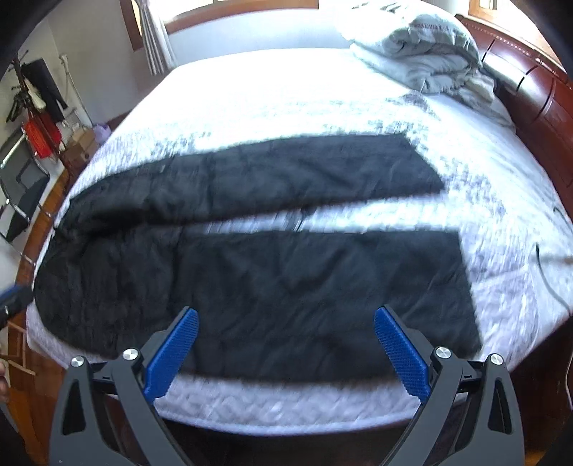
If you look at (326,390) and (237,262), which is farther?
(237,262)

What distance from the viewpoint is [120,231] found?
1.089 feet

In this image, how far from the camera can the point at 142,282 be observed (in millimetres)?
284

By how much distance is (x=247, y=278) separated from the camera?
0.293m

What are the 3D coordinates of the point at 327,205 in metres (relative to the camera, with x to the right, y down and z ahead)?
(0.068, -0.063, 0.352)

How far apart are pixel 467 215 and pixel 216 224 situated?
0.470 metres

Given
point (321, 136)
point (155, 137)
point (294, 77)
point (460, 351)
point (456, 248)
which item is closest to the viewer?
point (460, 351)

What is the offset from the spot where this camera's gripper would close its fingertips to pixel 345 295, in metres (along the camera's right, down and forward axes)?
(0.075, 0.029, 0.140)

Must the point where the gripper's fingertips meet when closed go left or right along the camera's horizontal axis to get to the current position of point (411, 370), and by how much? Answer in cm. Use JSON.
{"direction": "right", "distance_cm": 5.3}

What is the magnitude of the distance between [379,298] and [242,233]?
214 mm

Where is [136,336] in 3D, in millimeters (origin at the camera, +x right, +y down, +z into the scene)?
(-222, 138, 250)

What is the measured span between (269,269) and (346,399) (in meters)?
0.203

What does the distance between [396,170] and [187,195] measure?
0.402 m

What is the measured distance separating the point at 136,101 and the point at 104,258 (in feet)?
7.912

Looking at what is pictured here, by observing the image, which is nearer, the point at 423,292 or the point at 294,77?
the point at 423,292

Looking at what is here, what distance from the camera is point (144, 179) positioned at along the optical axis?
0.402 metres

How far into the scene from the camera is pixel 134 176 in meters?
0.421

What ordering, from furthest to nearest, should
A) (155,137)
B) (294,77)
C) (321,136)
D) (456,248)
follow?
(294,77)
(155,137)
(321,136)
(456,248)

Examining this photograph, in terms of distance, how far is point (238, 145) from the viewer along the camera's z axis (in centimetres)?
46.3

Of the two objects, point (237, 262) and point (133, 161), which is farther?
point (133, 161)

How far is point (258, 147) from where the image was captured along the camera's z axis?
44.4 centimetres

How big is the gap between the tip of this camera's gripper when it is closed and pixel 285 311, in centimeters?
14.8

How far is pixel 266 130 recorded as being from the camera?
50.1cm

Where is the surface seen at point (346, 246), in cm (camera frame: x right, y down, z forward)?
(8.5, 0.3, 30.4)

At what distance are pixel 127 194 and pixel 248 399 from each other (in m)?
0.438

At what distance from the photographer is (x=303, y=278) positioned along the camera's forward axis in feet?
0.945

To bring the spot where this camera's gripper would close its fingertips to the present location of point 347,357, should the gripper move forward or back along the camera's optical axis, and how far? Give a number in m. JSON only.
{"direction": "forward", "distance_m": 0.100}
